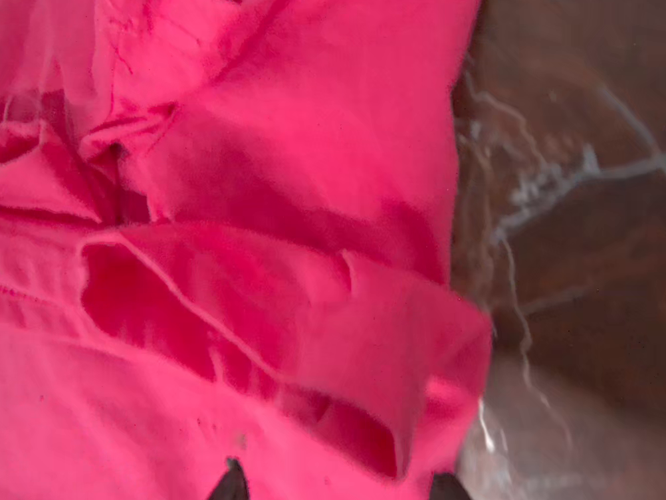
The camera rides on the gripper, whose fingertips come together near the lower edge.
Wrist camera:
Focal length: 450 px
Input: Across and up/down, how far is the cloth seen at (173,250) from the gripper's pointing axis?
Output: Left by 4.3 cm and up by 2.8 cm.
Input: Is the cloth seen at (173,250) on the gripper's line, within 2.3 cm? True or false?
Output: False.
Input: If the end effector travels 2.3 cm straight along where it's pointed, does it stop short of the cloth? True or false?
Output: True.
